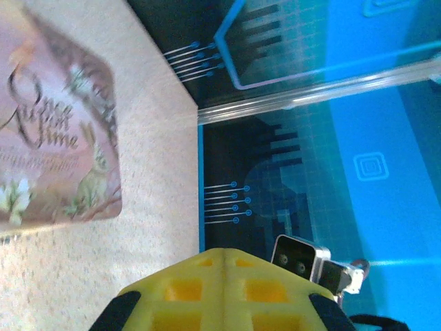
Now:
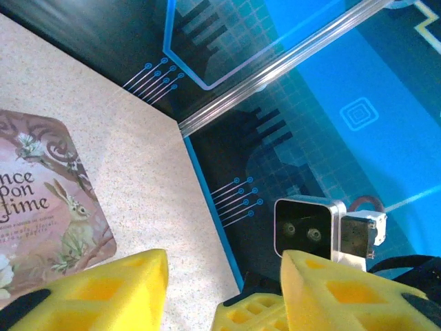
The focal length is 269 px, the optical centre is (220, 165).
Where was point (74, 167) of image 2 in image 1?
[108, 118]
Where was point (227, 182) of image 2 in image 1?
[223, 182]
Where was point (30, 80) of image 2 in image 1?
[86, 14]
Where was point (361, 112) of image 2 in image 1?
[373, 165]
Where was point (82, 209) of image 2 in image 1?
[103, 162]
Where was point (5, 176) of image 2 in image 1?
[48, 102]
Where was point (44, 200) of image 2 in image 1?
[75, 139]
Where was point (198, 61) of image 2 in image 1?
[243, 59]
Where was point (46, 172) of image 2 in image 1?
[84, 112]
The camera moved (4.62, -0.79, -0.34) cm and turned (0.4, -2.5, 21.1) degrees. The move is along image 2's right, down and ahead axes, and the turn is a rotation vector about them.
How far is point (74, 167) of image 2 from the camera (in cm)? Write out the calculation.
Match in image 1: (108, 118)
Lens distortion: small
Corrected for the turn = (108, 118) rotated by (-0.4, 2.5, -21.1) degrees = (113, 161)
Parallax in x = 113 − 74 = 39 px
Pixels from centre = 113 − 220 = -107 px
Depth = (focal length × move right − pixels from centre × move ahead) / parallax = (269 × 4.62 − (-107) × (-0.34)) / 39 = (1242.78 − 36.38) / 39 = 1206.4 / 39 = 30.9 cm
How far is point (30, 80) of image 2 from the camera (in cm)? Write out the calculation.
Match in image 1: (86, 14)
Lens distortion: small
Corrected for the turn = (86, 14) rotated by (-0.4, 2.5, -21.1) degrees = (57, 75)
Parallax in x = 57 − 30 = 27 px
Pixels from centre = 57 − 220 = -163 px
Depth = (focal length × move right − pixels from centre × move ahead) / parallax = (269 × 4.62 − (-163) × (-0.34)) / 27 = (1242.78 − 55.42) / 27 = 1187.36 / 27 = 44.0 cm
